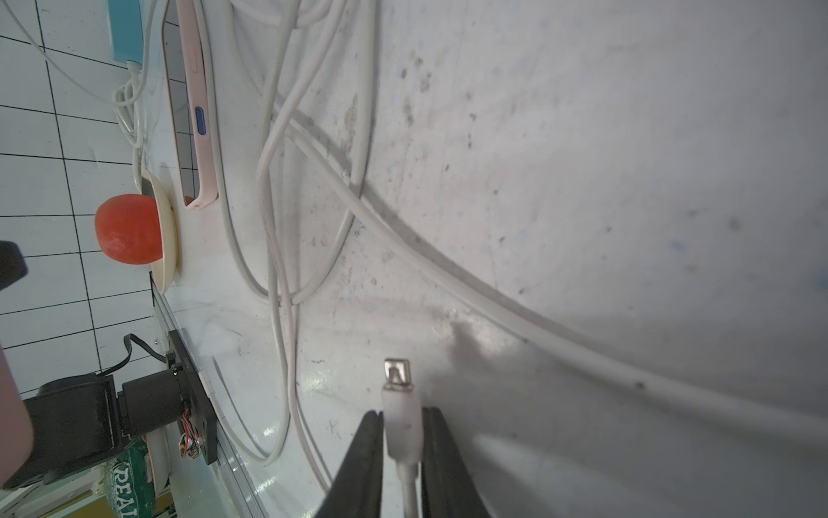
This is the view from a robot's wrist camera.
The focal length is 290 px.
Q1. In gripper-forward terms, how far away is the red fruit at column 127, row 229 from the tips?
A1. Roughly 9.9 inches ahead of the tips.

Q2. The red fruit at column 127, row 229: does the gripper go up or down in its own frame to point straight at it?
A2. You'd move down.

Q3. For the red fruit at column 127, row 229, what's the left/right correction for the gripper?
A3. For the red fruit at column 127, row 229: 12.9 inches left.

